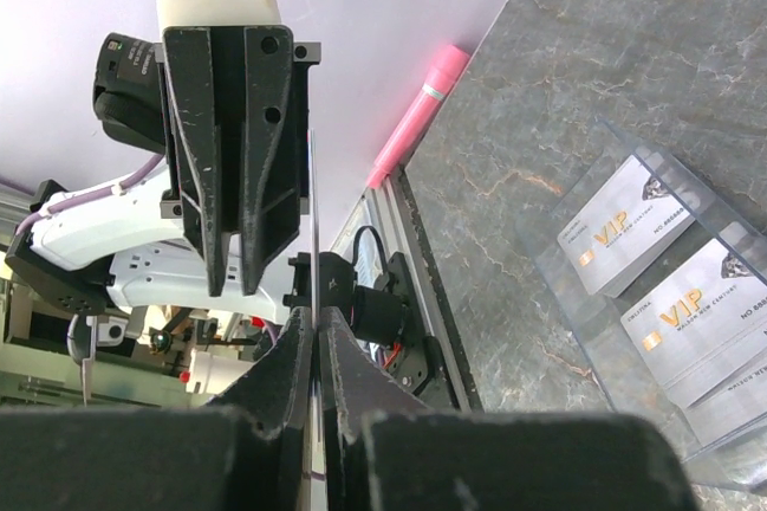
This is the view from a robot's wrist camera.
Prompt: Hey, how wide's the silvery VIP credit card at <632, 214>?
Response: Roughly 7.7 centimeters.

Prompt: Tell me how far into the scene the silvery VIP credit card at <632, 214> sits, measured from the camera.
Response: Roughly 32.8 centimeters.

